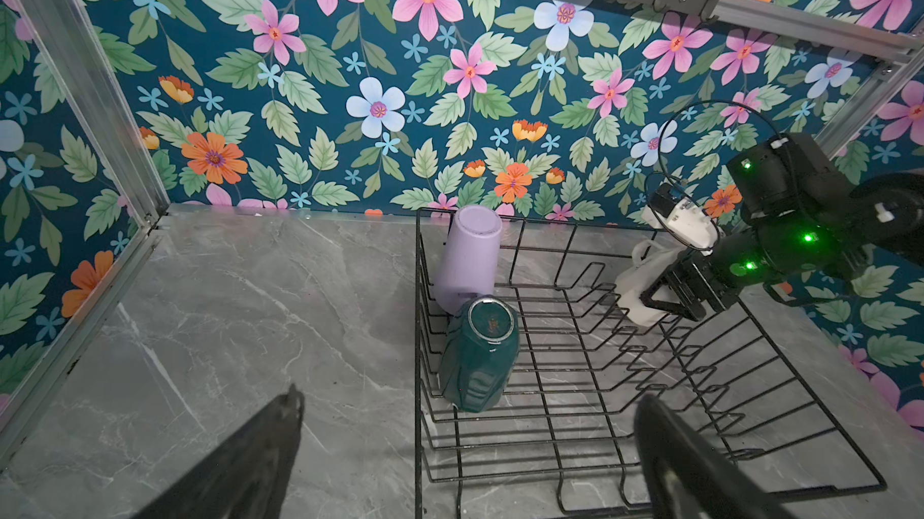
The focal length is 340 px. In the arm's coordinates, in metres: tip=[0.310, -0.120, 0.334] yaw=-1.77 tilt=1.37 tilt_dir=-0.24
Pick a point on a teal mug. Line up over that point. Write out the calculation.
Teal mug: at (477, 360)
Spot straight below the gripper: below the image
Offset right in the image ≈ 0.053 m
Offset up in the image ≈ 0.138 m
Image right, in the arm's axes = (cos(yaw), sin(yaw)) = (cos(-1.77), sin(-1.77)) = (-0.198, -0.980)
Image up, in the arm's axes = (-sin(yaw), cos(yaw)) = (0.980, -0.198)
Move = offset right × image right + offset up × image up = 0.053 × (-0.198, -0.980) + 0.138 × (0.980, -0.198) = (0.125, -0.079) m
Goal = tip + move = (0.310, -0.120) + (0.125, -0.079) = (0.435, -0.199) m
Distance to move = √(0.125² + (-0.079)²) = 0.148 m
Already lined up (within 0.02 m)? 0.148 ≥ 0.02, so no
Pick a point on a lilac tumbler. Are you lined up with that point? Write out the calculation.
Lilac tumbler: at (470, 249)
Spot straight below the gripper: below the image
Offset right in the image ≈ 0.042 m
Offset up in the image ≈ 0.257 m
Image right, in the arm's axes = (cos(yaw), sin(yaw)) = (cos(-1.77), sin(-1.77)) = (-0.198, -0.980)
Image up, in the arm's axes = (-sin(yaw), cos(yaw)) = (0.980, -0.198)
Move = offset right × image right + offset up × image up = 0.042 × (-0.198, -0.980) + 0.257 × (0.980, -0.198) = (0.244, -0.092) m
Goal = tip + move = (0.310, -0.120) + (0.244, -0.092) = (0.554, -0.212) m
Distance to move = √(0.244² + (-0.092)²) = 0.261 m
Lined up (within 0.02 m)? 0.261 ≥ 0.02, so no
